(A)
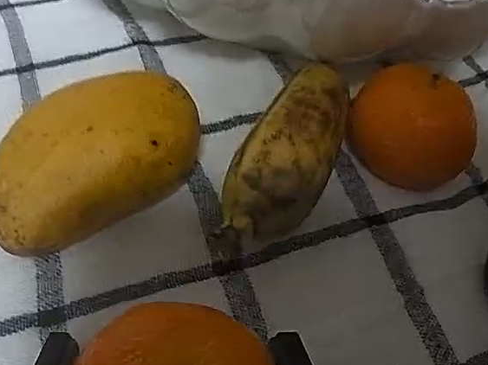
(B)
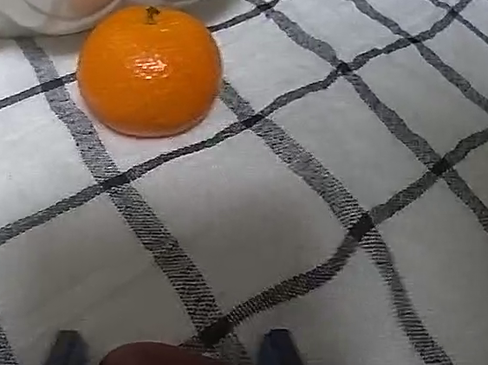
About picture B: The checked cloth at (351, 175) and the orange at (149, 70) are 2.9 inches apart.
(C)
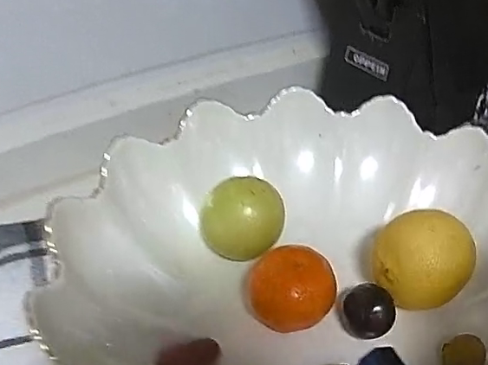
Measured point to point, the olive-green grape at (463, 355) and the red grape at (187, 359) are 5.5 inches apart.
